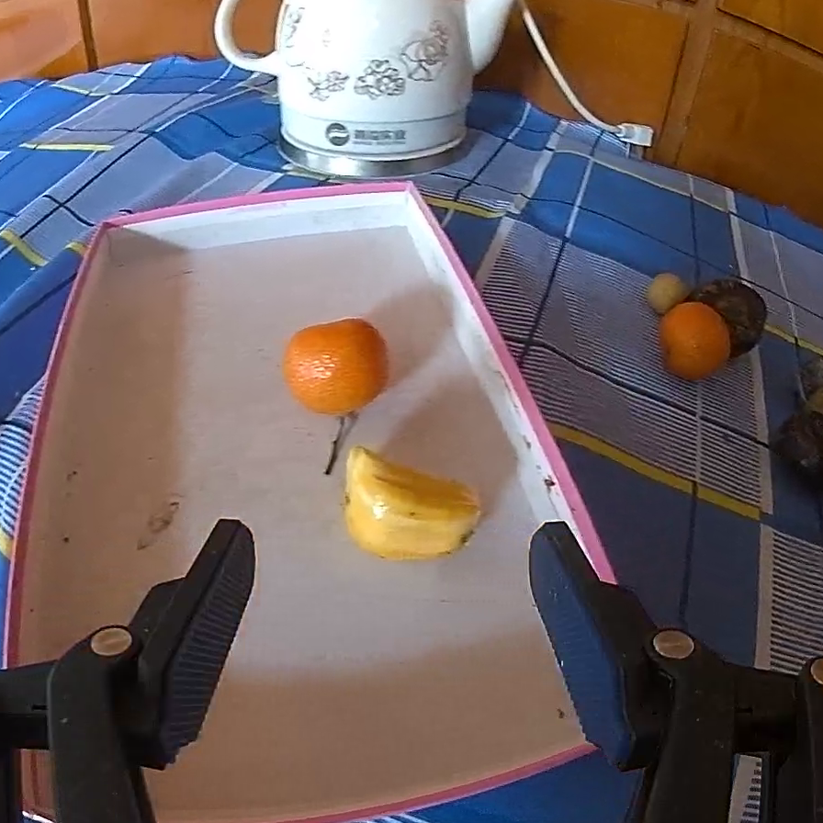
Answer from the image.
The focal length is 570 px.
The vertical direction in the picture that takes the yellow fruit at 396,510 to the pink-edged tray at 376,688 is down.
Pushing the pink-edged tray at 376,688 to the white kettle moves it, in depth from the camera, farther
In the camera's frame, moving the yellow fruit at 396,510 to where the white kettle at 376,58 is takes 11 millimetres left, 251 millimetres up and 154 millimetres forward.
